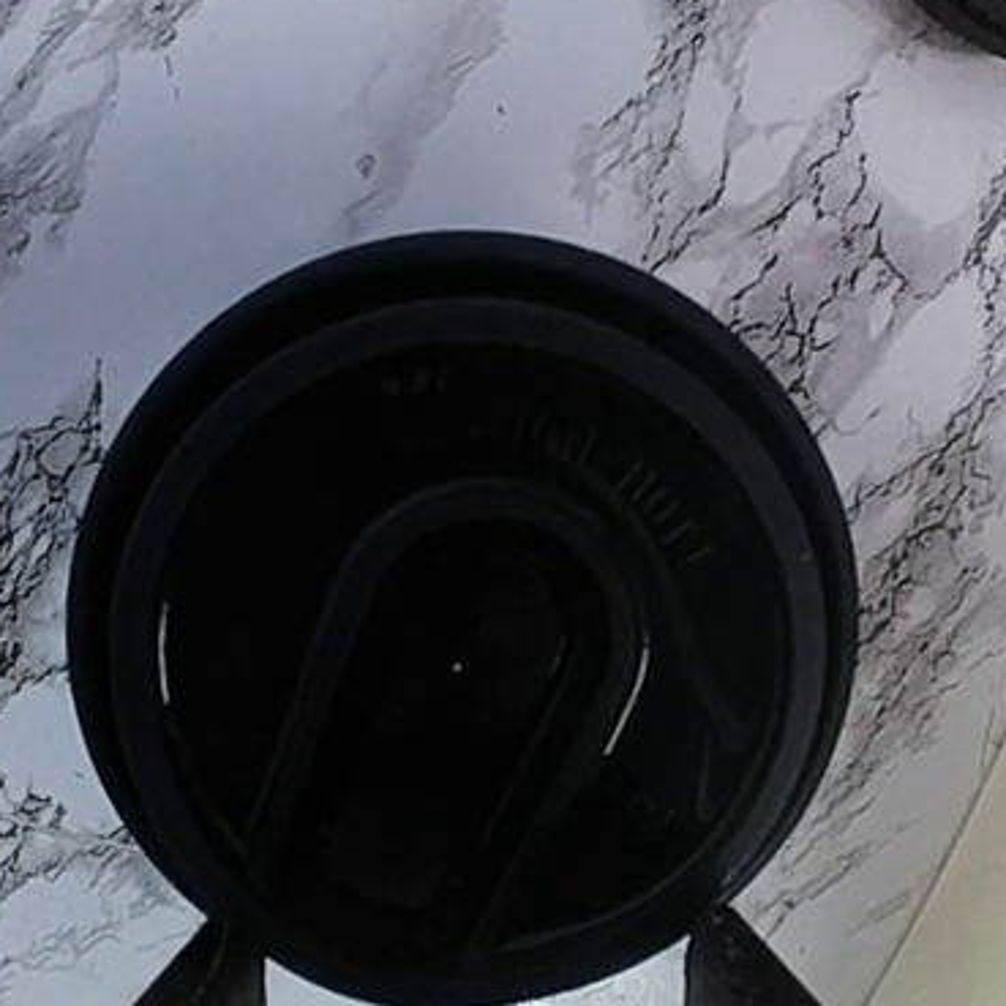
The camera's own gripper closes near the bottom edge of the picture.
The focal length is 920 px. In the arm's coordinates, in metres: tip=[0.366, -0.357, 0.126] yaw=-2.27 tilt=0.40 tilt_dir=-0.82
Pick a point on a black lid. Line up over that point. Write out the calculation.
Black lid: pixel (462, 582)
Where the gripper would land: (472, 958)
Gap right in the image ≈ -0.001 m
Gap up in the image ≈ 0.043 m
Image right, in the arm's axes = (cos(yaw), sin(yaw)) = (cos(-2.27), sin(-2.27)) = (-0.644, -0.765)
Image up, in the arm's axes = (-sin(yaw), cos(yaw)) = (0.765, -0.644)
Move = gap right × image right + gap up × image up = -0.001 × (-0.644, -0.765) + 0.043 × (0.765, -0.644) = (0.034, -0.027) m
Goal = tip + move = (0.366, -0.357) + (0.034, -0.027) = (0.400, -0.384) m
Distance to move = √(0.034² + (-0.027)²) = 0.043 m
Lined up to begin with (within 0.02 m)? 0.043 ≥ 0.02, so no
